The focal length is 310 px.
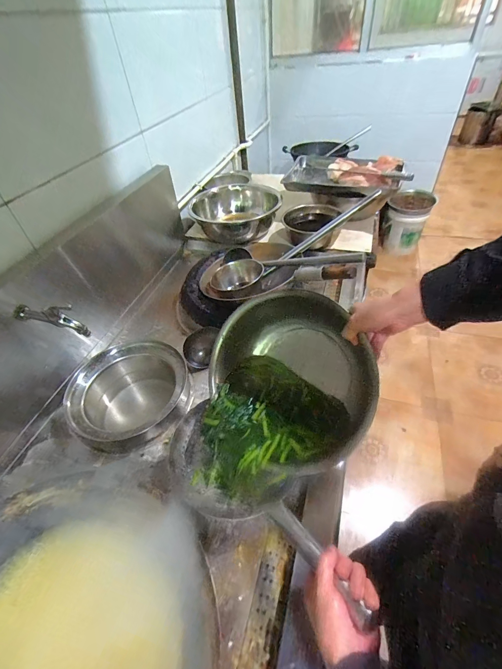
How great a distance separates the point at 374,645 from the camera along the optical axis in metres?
0.360

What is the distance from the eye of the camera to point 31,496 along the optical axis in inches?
20.47

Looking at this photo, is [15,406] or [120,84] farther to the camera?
[120,84]

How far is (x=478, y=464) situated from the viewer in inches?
53.37

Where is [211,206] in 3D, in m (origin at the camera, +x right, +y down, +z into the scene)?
(-0.171, -0.557, 1.358)

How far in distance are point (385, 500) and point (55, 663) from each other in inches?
50.10

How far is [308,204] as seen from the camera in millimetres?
1282

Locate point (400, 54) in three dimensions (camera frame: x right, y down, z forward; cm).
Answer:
(91.0, -170.2, 189.0)

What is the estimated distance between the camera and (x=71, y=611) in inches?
17.63

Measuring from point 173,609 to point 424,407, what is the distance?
4.804 ft

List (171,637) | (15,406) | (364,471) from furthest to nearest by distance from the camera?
1. (364,471)
2. (15,406)
3. (171,637)

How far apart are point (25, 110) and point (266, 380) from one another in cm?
111.1

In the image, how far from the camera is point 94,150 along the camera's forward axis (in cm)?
110.4

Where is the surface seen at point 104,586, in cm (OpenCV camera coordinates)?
(-21.7, 37.4, 46.2)

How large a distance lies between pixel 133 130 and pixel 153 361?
0.869 metres

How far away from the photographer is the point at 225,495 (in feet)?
2.050

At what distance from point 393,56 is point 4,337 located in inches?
99.04

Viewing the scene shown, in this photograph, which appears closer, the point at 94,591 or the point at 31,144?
the point at 94,591

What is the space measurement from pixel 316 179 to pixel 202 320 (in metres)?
0.839

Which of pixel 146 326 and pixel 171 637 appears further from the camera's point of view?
pixel 146 326

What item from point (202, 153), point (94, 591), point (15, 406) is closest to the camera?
point (94, 591)

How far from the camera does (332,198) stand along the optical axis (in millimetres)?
1248

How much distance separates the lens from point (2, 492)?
68.4cm
